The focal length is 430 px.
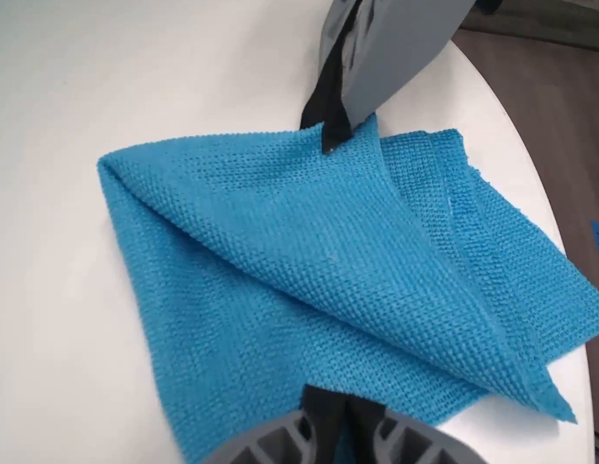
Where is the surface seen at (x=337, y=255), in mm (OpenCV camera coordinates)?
(11, 7, 129)

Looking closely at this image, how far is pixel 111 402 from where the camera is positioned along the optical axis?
0.12 meters

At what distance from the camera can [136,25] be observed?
0.29m

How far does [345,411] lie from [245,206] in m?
0.07

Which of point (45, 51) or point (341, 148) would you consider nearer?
point (341, 148)

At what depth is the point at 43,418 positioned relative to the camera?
0.12 metres

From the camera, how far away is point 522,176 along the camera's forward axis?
0.17m

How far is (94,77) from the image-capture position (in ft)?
0.82

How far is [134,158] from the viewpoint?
15.5 centimetres

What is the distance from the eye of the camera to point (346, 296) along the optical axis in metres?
0.12

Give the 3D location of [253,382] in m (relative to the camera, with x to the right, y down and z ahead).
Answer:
(-0.014, 0.044, 0.121)

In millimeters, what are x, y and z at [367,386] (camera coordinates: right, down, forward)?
(20, 44, 119)

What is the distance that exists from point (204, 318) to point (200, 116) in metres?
0.12

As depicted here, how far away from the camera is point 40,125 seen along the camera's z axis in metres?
0.22

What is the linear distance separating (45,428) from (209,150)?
0.345 ft

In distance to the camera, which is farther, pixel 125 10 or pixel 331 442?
pixel 125 10

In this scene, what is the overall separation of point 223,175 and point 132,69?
141 millimetres

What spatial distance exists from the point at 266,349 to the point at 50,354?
7.3 centimetres

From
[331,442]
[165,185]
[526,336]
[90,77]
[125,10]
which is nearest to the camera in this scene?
[331,442]

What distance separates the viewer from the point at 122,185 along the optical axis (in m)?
0.15

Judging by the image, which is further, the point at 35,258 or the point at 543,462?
the point at 35,258

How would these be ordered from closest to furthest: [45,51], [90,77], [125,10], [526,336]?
[526,336]
[90,77]
[45,51]
[125,10]

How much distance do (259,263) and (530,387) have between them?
0.283ft
